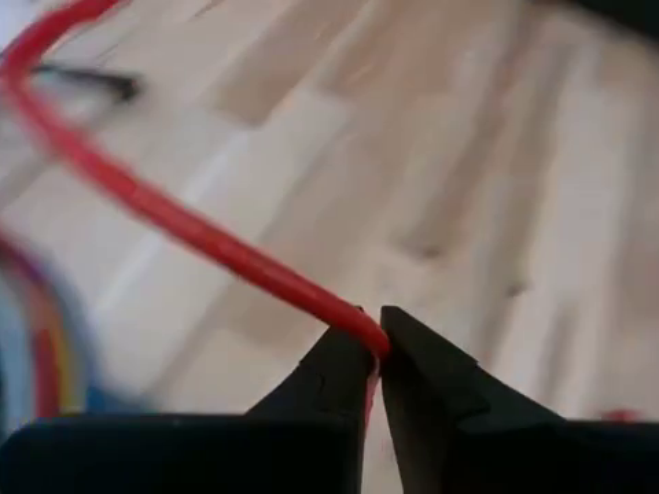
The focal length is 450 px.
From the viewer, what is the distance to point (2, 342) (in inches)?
6.40

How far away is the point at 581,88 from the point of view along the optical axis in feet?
1.118

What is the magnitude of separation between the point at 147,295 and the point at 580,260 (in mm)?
236

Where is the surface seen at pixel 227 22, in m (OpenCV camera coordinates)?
(-0.070, -0.154, 0.302)

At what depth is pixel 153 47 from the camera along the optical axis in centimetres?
27.8

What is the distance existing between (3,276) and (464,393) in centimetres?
20.3

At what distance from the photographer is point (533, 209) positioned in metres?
0.271

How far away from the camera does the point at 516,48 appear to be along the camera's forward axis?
351 millimetres

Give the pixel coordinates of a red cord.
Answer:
(165, 220)

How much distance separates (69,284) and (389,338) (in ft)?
0.550

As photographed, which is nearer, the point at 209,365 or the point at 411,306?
the point at 209,365

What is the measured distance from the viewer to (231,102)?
0.878 feet

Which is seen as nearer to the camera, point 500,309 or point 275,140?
point 500,309

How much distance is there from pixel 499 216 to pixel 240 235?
0.150 m

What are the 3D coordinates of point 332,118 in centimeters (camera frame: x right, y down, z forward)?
(0.2, -8.0, 27.6)

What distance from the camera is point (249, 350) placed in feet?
0.646

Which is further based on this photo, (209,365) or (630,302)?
(630,302)

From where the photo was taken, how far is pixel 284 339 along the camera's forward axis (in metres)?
0.203
